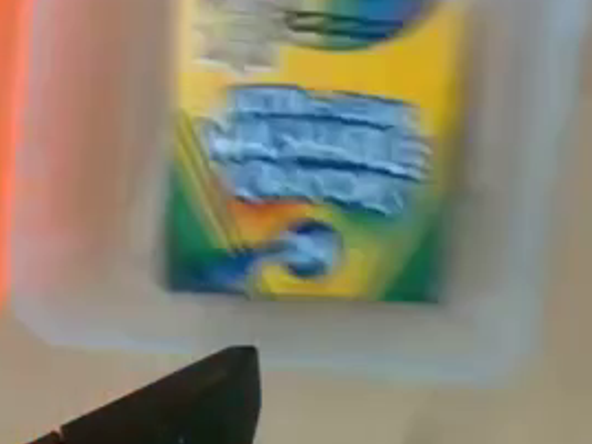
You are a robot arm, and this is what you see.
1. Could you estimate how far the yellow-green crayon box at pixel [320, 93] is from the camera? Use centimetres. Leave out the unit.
17.3
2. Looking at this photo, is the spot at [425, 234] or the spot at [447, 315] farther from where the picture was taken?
spot at [447, 315]
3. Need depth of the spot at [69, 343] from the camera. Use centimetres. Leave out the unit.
22.1
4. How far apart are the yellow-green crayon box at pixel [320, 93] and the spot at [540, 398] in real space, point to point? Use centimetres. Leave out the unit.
11.4
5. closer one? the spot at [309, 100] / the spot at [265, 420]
spot at [309, 100]
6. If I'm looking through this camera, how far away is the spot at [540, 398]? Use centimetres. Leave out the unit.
20.8
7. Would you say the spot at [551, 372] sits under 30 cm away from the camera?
yes
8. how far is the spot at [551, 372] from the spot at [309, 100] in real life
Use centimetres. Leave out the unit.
11.1
